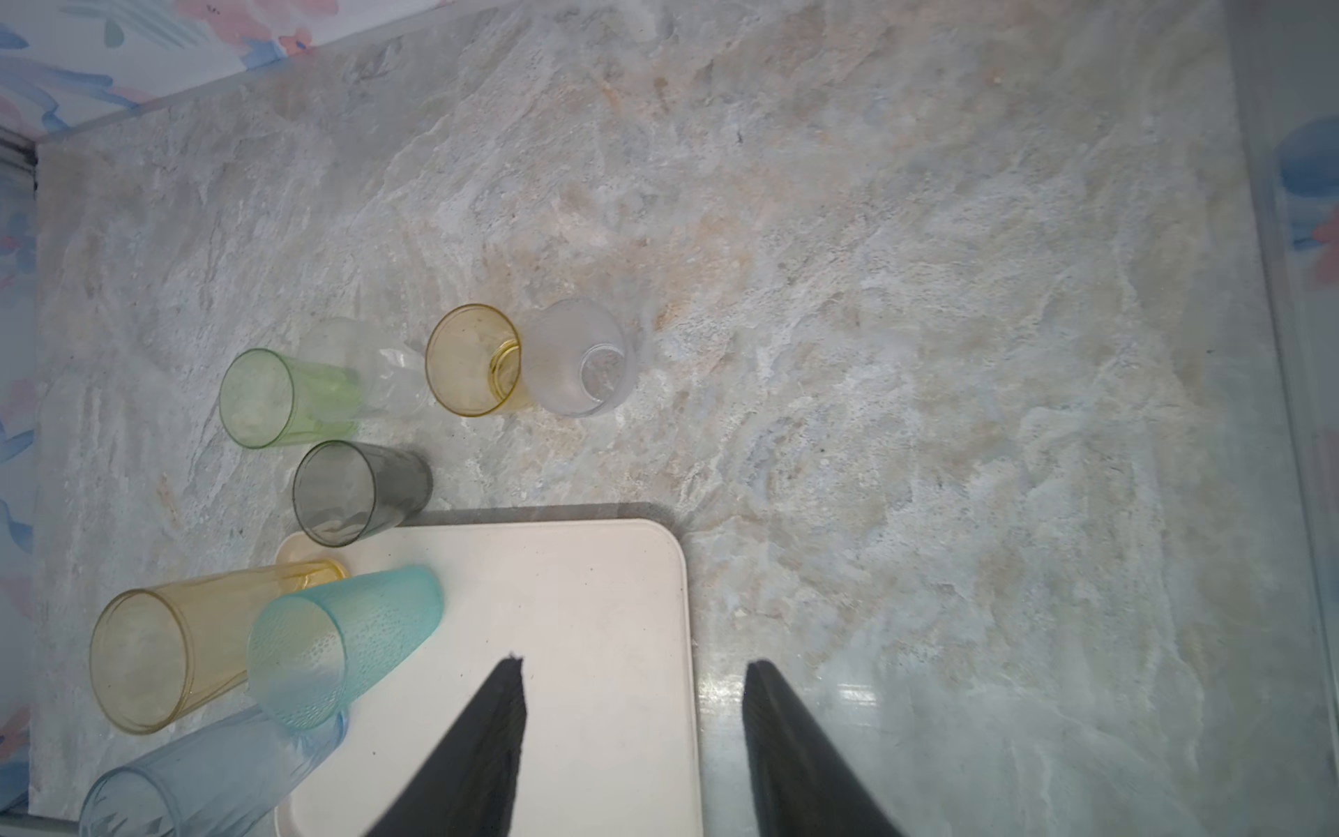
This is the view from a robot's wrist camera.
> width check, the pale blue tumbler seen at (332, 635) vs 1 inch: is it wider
Yes
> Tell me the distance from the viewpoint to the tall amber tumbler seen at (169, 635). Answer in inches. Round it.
12 inches
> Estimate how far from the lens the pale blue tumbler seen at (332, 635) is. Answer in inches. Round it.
12 inches
